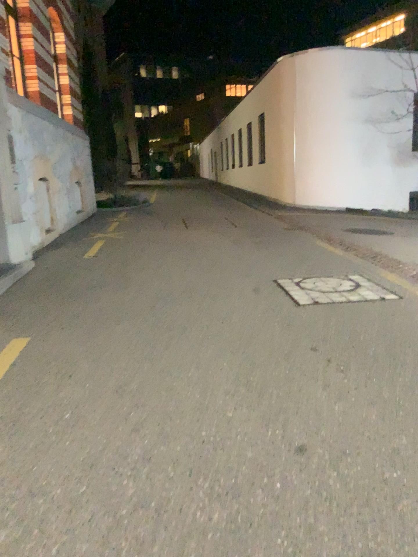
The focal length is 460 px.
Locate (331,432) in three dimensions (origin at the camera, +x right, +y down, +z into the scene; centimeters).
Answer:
(66, 87, 249)

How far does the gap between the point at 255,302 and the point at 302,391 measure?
191cm

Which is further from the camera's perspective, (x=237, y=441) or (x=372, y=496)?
(x=237, y=441)

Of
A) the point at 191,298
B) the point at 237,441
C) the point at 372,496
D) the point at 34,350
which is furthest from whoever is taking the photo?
the point at 191,298

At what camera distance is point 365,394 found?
2.90m

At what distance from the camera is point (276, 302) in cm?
478

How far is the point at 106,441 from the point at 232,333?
5.84 feet

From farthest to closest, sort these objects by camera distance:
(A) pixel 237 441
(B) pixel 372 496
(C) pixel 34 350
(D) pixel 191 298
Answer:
(D) pixel 191 298 > (C) pixel 34 350 > (A) pixel 237 441 > (B) pixel 372 496

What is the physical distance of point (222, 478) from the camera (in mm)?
2150

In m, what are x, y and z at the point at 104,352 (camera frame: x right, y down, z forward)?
(-0.82, 0.63, 3.67)

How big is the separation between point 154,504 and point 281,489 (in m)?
0.57

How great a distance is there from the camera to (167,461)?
2277 mm

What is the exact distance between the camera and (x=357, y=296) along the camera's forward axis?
15.5ft

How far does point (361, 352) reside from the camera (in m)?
3.52

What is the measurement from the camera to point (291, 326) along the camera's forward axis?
4137 mm

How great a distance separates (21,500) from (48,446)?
1.32ft

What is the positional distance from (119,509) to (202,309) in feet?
9.15

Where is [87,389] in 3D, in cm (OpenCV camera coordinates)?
(-79, 77, 304)

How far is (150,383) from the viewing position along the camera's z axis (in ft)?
10.2

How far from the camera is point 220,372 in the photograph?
326 centimetres

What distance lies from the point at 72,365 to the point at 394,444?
223 cm
